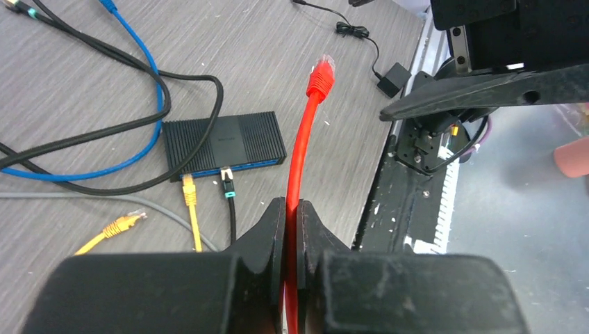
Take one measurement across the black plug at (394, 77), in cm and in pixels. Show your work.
Physical size ~ 5.6 cm
Edge pixels: (383, 91), (404, 67)
Size in the image = sqrt((404 - 383)**2 + (91 - 67)**2) = 32 px
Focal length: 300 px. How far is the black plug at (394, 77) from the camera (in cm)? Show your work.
Depth = focal length * physical size / size in the image = 300 * 5.6 / 32 = 52.5 cm
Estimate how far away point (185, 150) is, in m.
0.340
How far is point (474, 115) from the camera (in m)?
0.404
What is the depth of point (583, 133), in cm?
64.6
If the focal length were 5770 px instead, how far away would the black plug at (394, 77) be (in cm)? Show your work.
Depth = focal length * physical size / size in the image = 5770 * 5.6 / 32 = 1009.7 cm
